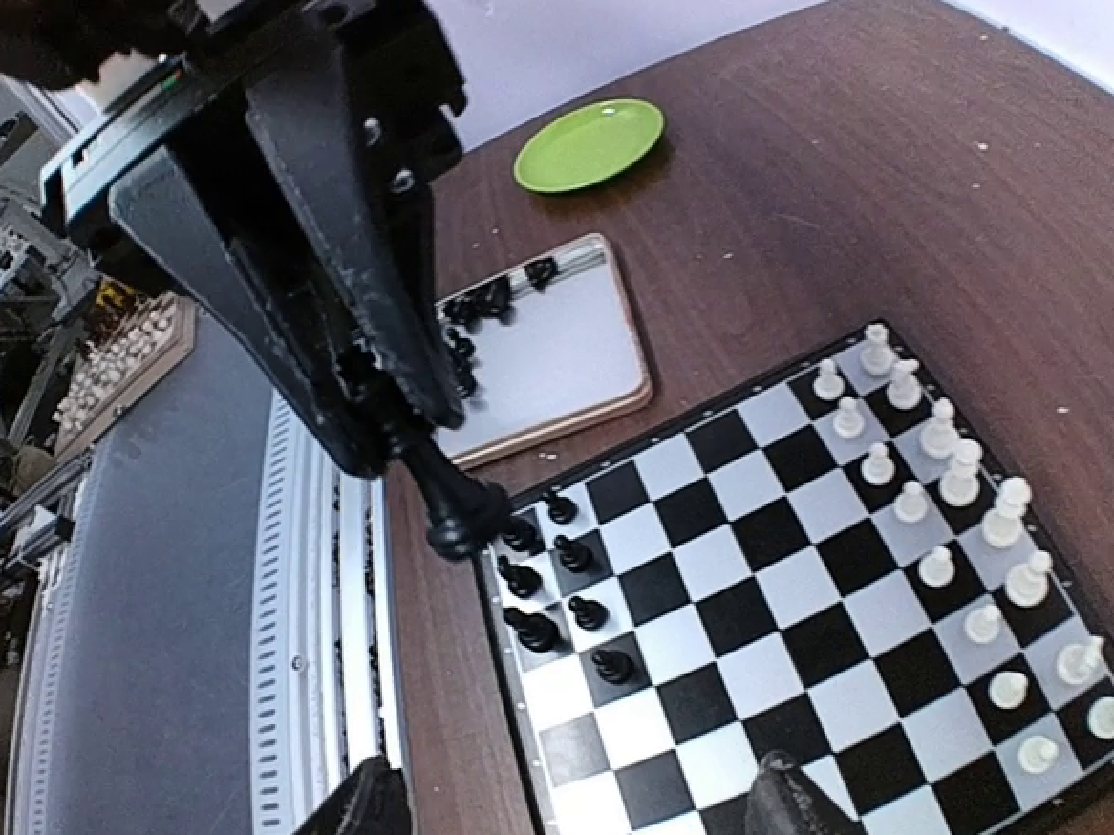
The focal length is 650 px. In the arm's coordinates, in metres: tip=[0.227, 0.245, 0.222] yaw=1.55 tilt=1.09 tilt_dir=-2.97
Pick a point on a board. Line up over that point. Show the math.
Board: at (776, 620)
Going straight down, the gripper lands at: (742, 826)
Gap right in the picture ≈ 0.028 m
Gap up in the picture ≈ 0.093 m
Picture right, in the arm's axes = (cos(yaw), sin(yaw)) = (cos(1.55), sin(1.55)) = (0.021, 1.000)
Picture up, in the arm's axes = (-sin(yaw), cos(yaw)) = (-1.000, 0.021)
Move = gap right × picture right + gap up × picture up = 0.028 × (0.021, 1.000) + 0.093 × (-1.000, 0.021) = (-0.092, 0.030) m
Goal = tip + move = (0.227, 0.245) + (-0.092, 0.030) = (0.135, 0.275) m
Length of the move = √((-0.092)² + 0.030²) = 0.097 m
Lined up to begin with (within 0.02 m)? 0.097 ≥ 0.02, so no
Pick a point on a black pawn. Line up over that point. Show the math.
Black pawn: at (535, 629)
Going straight down, the gripper lands at: (742, 826)
Gap right in the picture ≈ -0.089 m
Gap up in the picture ≈ 0.105 m
Picture right, in the arm's axes = (cos(yaw), sin(yaw)) = (cos(1.55), sin(1.55)) = (0.021, 1.000)
Picture up, in the arm's axes = (-sin(yaw), cos(yaw)) = (-1.000, 0.021)
Move = gap right × picture right + gap up × picture up = -0.089 × (0.021, 1.000) + 0.105 × (-1.000, 0.021) = (-0.107, -0.087) m
Goal = tip + move = (0.227, 0.245) + (-0.107, -0.087) = (0.120, 0.158) m
Length of the move = √((-0.107)² + (-0.087)²) = 0.138 m
Lined up to begin with (within 0.02 m)? 0.138 ≥ 0.02, so no
